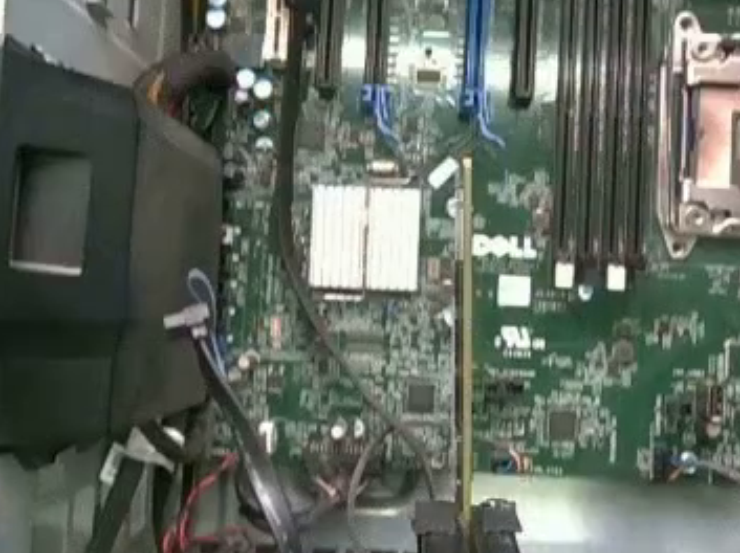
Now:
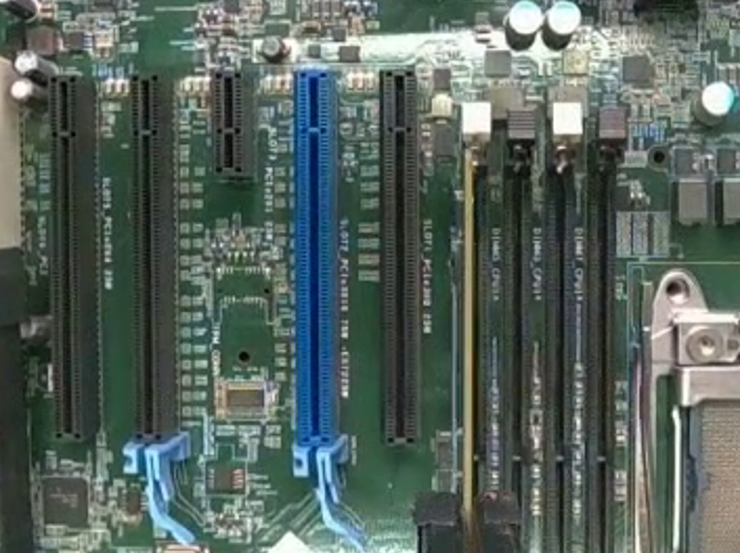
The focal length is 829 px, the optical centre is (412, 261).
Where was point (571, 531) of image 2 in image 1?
[620, 163]
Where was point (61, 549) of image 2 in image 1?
[306, 165]
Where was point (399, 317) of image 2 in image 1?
[526, 26]
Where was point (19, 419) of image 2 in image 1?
[298, 70]
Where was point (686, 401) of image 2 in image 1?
[690, 82]
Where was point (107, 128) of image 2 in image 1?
out of view
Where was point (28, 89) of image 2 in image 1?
out of view
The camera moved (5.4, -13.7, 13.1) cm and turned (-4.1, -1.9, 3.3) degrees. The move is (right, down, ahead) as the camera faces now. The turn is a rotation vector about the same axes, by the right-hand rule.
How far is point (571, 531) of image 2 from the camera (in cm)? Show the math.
Match in image 1: (620, 163)
Lens distortion: small
With the camera's turn undone = (620, 163) rotated by (4.1, 1.9, -3.3) degrees = (644, 88)
Disparity in y = 88 - 531 = -443 px
Pixels from centre = 88 - 261 = -173 px
Depth = (focal length * move down - pixels from centre * move ahead) / disparity = (829 * (-13.7) - (-173) * 13.1) / (-443) = (-11357.3 - (-2266.3)) / (-443) = -9091 / (-443) = 20.5 cm
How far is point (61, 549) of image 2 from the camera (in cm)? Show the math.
Match in image 1: (306, 165)
Lens distortion: small
With the camera's turn undone = (306, 165) rotated by (4.1, 1.9, -3.3) degrees = (326, 110)
Disparity in y = 110 - 549 = -439 px
Pixels from centre = 110 - 261 = -151 px
Depth = (focal length * move down - pixels from centre * move ahead) / disparity = (829 * (-13.7) - (-151) * 13.1) / (-439) = (-11357.3 - (-1978.1)) / (-439) = -9379.2 / (-439) = 21.4 cm
